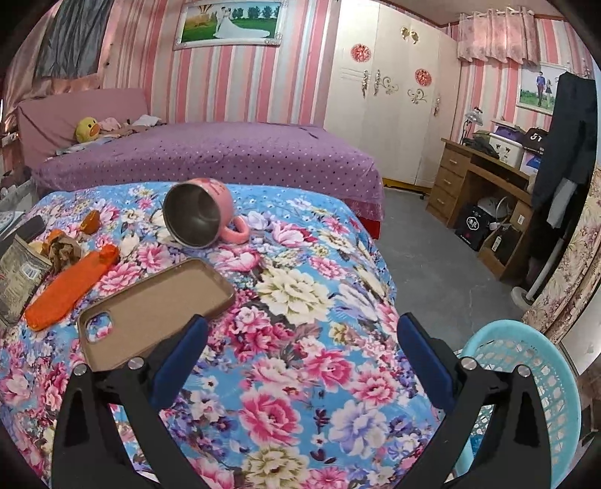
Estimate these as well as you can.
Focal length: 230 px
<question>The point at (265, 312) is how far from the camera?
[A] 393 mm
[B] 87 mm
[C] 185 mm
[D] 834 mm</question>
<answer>[C] 185 mm</answer>
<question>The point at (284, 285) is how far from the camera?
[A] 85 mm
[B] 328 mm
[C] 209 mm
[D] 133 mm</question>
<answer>[C] 209 mm</answer>
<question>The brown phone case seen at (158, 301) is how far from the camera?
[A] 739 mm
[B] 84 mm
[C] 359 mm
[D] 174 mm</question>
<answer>[D] 174 mm</answer>
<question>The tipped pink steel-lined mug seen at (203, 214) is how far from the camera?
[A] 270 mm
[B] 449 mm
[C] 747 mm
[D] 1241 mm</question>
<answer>[A] 270 mm</answer>
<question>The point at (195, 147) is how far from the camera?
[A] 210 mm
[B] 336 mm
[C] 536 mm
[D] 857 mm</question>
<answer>[D] 857 mm</answer>
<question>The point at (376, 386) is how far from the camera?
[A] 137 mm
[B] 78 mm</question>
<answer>[A] 137 mm</answer>
